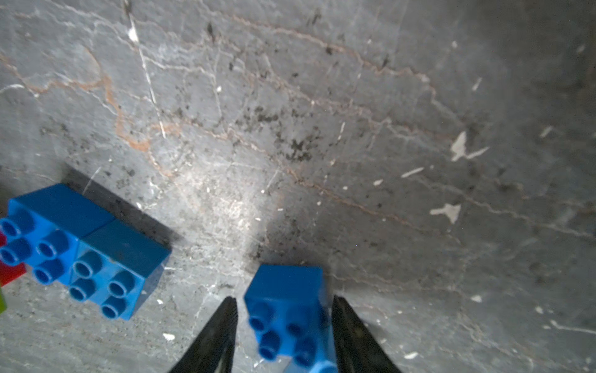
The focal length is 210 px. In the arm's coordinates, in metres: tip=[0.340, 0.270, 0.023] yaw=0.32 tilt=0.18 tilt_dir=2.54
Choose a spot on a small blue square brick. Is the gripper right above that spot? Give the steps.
Small blue square brick: pixel (287, 290)
Spot straight below the gripper: (289, 306)
Error right in the picture ≈ 0.000 m
Error up in the picture ≈ 0.013 m
Picture right, in the arm's axes = (cos(yaw), sin(yaw)) = (cos(0.32), sin(0.32)) = (0.949, 0.315)
Picture up, in the arm's axes = (-sin(yaw), cos(yaw)) = (-0.315, 0.949)
Move = error right × picture right + error up × picture up = 0.000 × (0.949, 0.315) + 0.013 × (-0.315, 0.949) = (-0.004, 0.012) m
New position = tip + move = (0.340, 0.270) + (-0.004, 0.012) = (0.336, 0.282) m
Length of the move = √((-0.004)² + 0.012²) = 0.013 m
Lined up (within 0.02 m)? 0.013 < 0.02, so yes
